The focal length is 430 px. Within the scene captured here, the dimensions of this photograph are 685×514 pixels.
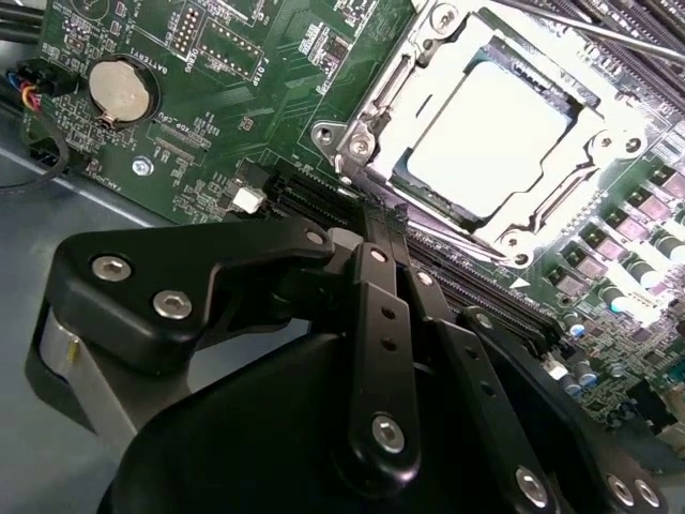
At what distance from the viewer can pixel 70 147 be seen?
0.512 feet

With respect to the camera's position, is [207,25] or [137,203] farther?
[137,203]

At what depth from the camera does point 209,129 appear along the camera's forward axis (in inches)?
5.94

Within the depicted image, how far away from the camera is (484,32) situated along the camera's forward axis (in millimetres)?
128

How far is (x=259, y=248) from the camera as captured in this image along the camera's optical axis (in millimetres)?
96

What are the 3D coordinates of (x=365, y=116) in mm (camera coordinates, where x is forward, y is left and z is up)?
(141, -8, 46)

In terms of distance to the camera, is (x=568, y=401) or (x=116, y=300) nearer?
(x=116, y=300)

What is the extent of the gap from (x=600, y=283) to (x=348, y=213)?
0.365ft

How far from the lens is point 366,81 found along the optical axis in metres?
0.141

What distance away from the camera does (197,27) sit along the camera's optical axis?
13.5cm

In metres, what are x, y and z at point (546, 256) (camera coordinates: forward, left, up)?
(0.172, -0.084, -0.001)

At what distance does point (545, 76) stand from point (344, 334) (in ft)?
0.359

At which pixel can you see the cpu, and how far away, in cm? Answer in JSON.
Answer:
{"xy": [487, 122], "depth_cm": 13.9}

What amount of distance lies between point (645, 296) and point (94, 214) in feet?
0.743

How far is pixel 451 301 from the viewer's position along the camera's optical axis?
18.2 cm

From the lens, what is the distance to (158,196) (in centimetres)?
16.5

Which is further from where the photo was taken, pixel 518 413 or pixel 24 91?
pixel 24 91
